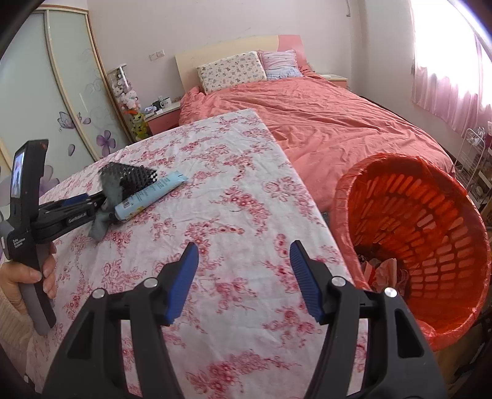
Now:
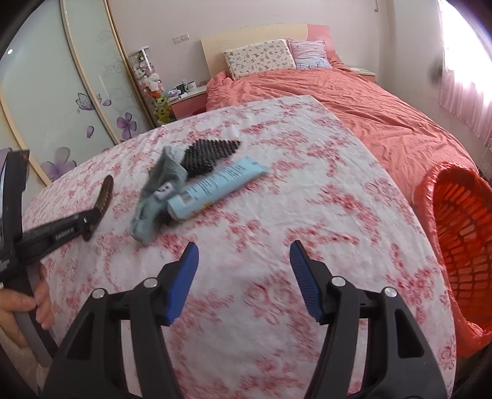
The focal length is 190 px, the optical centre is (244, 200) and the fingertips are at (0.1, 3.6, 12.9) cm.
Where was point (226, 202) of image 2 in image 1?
[155, 206]
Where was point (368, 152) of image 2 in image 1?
[282, 155]
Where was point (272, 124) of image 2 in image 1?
[206, 140]
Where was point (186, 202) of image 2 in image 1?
[125, 207]
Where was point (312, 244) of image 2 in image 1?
[204, 234]
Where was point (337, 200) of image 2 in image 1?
[234, 199]
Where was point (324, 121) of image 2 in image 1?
[252, 132]
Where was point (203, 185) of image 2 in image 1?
[138, 194]
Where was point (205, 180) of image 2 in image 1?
[141, 191]
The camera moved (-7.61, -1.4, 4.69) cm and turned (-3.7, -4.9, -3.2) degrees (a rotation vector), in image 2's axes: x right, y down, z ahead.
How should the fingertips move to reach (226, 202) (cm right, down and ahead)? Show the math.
Match in image 1: (155, 206)
Lens distortion: too large to triangulate
Depth by eye ~ 17.9 cm
Right of the camera = (x - centre x) * depth / focal length = (226 - 244) * 17.9 / 190 = -1.7 cm
Down from the camera = (y - centre y) * depth / focal length = (202 - 200) * 17.9 / 190 = 0.2 cm
Offset = (right, down, depth) - fingertips = (-1.7, 0.2, 17.9) - (0.1, 3.6, 12.9) = (-1.8, -3.4, 5.0) cm
Between the fingers? no
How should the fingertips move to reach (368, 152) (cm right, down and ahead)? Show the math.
Match in image 1: (282, 155)
Lens distortion: too large to triangulate
Depth by eye ~ 19.0 cm
Right of the camera ~ 15.2 cm
Down from the camera ~ -5.9 cm
Offset = (right, down, depth) - fingertips = (15.2, -5.9, 19.0) - (0.1, 3.6, 12.9) = (15.1, -9.5, 6.1) cm
Between the fingers? no
